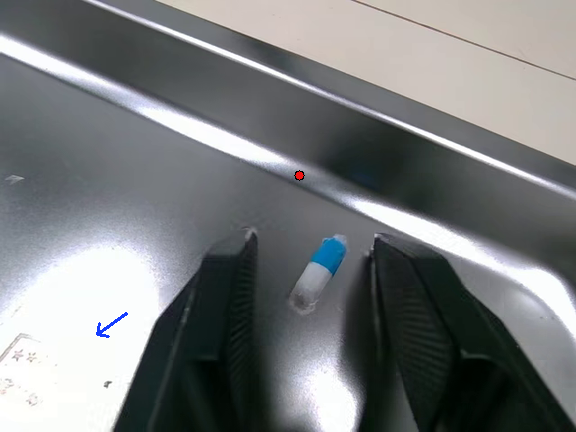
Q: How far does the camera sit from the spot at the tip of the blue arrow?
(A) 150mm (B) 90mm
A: (B)
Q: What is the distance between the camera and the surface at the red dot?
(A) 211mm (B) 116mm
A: (B)
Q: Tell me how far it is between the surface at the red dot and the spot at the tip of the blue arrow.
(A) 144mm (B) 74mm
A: (B)
